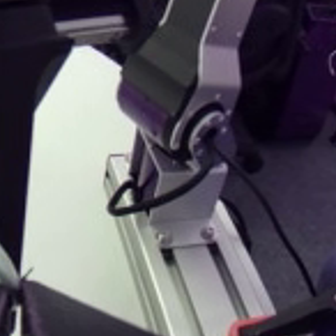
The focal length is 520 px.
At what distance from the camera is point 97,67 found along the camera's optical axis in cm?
68.4

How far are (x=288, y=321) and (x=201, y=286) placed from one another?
0.07m

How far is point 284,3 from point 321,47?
1.283 feet

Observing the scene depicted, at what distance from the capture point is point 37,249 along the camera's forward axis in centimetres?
43.2

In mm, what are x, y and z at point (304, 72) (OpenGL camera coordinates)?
(455, 298, -1640)

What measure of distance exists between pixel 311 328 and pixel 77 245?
0.21 meters

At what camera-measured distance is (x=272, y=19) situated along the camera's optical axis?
3.823 feet

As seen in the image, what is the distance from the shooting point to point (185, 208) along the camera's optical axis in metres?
0.42

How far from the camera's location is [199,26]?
0.35 meters

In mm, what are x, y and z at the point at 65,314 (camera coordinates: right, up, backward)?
(-16, -24, -81)

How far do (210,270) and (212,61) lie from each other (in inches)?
6.25

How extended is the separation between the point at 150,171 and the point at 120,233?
2.96 inches

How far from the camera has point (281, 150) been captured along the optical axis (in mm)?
1857

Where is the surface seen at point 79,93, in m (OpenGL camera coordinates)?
(-0.107, 0.092, -0.628)

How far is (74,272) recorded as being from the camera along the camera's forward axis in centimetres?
42.2

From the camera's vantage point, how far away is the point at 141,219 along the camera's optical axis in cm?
43.0

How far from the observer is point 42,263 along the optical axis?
1.388 feet

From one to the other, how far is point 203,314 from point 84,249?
12.9 cm
